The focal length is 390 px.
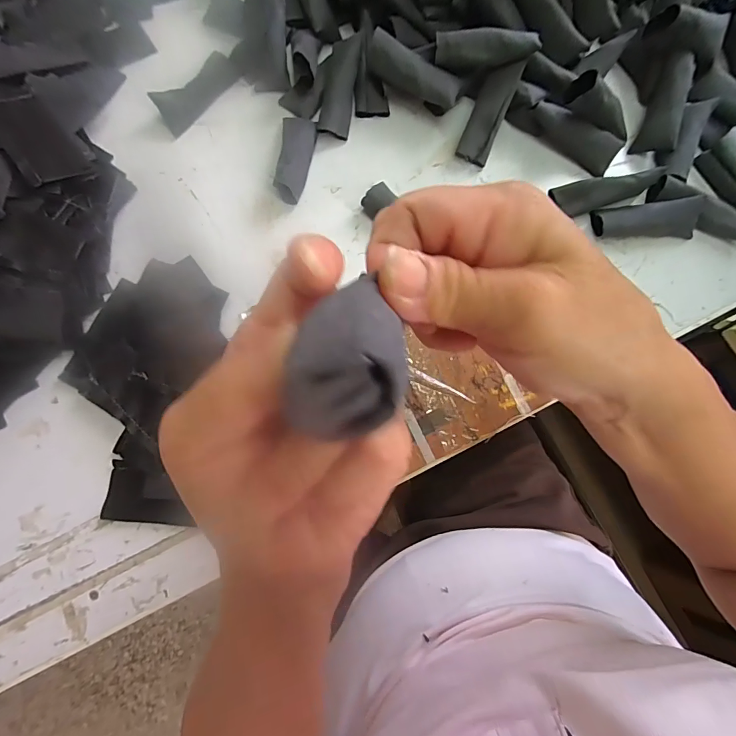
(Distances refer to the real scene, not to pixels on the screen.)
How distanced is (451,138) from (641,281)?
0.873ft

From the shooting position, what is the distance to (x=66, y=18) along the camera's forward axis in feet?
1.499

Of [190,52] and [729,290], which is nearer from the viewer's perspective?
[729,290]

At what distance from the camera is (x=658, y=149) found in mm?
442

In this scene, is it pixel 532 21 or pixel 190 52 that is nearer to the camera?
pixel 532 21

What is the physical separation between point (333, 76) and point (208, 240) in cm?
22.6

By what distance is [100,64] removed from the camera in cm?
44.7

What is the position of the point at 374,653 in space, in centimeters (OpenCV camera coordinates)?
(0.5, 22.5, 30.5)

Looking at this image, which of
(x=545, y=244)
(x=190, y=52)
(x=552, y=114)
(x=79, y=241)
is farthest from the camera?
(x=190, y=52)

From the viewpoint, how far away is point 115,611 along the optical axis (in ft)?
1.131

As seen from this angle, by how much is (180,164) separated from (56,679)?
52.58 inches

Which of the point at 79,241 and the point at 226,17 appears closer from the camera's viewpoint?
the point at 79,241

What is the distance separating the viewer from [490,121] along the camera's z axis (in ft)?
1.373

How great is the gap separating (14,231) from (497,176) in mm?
480

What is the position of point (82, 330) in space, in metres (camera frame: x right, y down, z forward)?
(-0.285, -0.037, 0.387)

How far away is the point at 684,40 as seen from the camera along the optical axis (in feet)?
1.342

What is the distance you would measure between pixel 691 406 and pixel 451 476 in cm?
32.0

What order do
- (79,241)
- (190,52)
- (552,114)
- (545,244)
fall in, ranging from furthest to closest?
(190,52) → (552,114) → (79,241) → (545,244)

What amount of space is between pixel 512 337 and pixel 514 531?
1.027 feet

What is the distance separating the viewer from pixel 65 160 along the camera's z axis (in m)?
0.373

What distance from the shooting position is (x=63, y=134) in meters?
0.384

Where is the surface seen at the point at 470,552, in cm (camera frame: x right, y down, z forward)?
(9.1, 16.4, 34.6)

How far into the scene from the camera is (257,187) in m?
0.435
